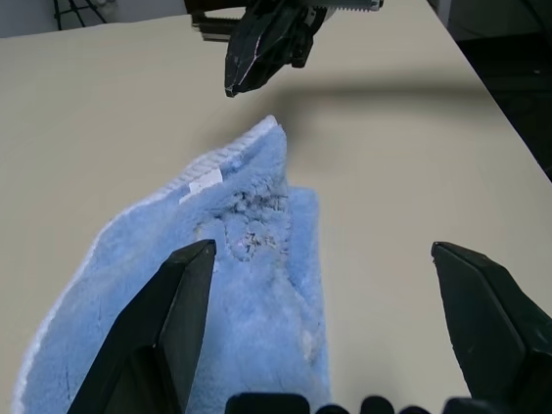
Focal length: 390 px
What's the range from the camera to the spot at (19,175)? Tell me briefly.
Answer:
I'd estimate 14.7 inches.
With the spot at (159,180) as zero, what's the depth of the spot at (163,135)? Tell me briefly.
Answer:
Just about 2.1 inches.
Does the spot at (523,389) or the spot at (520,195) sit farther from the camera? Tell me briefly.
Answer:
The spot at (520,195).
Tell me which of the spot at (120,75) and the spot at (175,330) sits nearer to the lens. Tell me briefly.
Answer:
The spot at (175,330) is closer.
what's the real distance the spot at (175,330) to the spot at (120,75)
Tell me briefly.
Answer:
Around 19.9 inches.
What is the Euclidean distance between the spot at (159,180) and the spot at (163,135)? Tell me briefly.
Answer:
It comes to 2.8 inches.
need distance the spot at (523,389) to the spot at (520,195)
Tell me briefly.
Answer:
Just about 8.7 inches.
